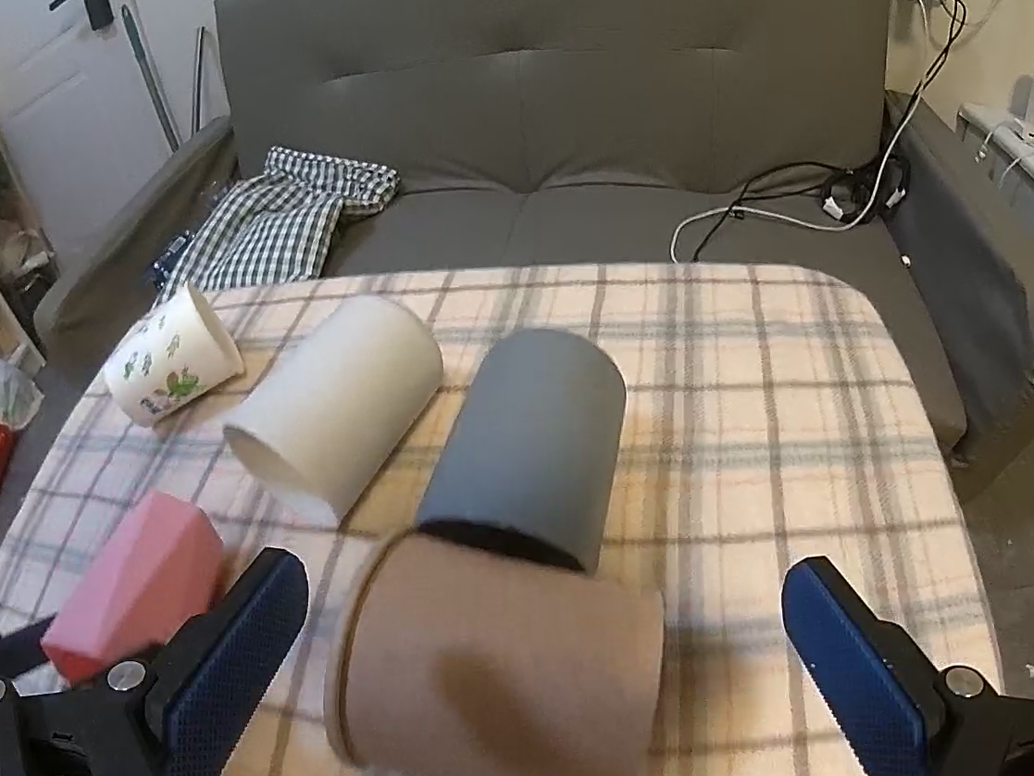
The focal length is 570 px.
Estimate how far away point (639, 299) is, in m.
0.351
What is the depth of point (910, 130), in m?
0.659
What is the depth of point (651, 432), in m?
0.280
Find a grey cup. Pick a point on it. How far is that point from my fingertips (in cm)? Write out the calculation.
Where the fingertips would meet: pixel (553, 548), depth ≈ 12.9 cm
Grey cup: pixel (526, 455), depth ≈ 19.5 cm
Forward = object depth - fingertip depth = 19.5 - 12.9 = 6.6 cm
Right of the fingertips ≈ -0.9 cm
Down from the fingertips ≈ -1.5 cm
Distance = sqrt(forward^2 + right^2 + down^2) = sqrt(6.6^2 + (-0.9)^2 + (-1.5)^2) = 6.8 cm
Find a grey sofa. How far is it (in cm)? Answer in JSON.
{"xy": [595, 140], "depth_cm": 82.3}
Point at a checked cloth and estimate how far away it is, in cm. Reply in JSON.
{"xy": [271, 223], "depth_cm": 75.8}
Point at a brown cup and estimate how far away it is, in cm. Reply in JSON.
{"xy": [498, 686], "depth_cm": 13.3}
